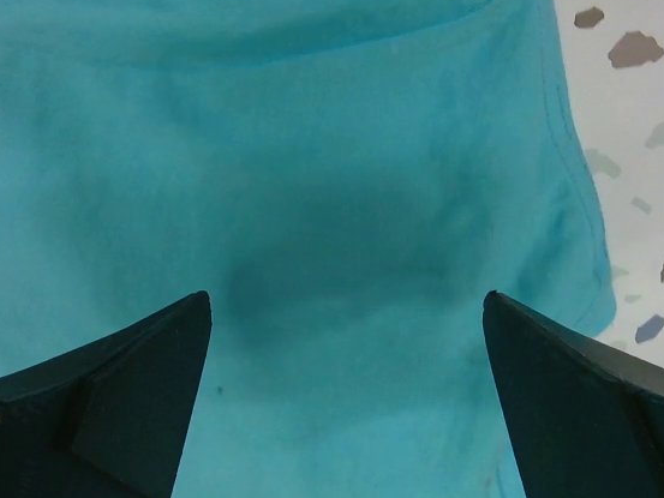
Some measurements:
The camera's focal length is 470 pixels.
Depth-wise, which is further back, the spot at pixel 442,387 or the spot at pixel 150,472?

the spot at pixel 442,387

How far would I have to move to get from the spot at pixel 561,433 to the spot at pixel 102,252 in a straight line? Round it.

around 0.14 meters

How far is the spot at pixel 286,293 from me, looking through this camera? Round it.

around 0.17 meters

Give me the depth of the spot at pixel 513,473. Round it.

around 0.22 meters

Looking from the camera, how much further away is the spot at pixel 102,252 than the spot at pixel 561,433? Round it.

around 0.06 meters

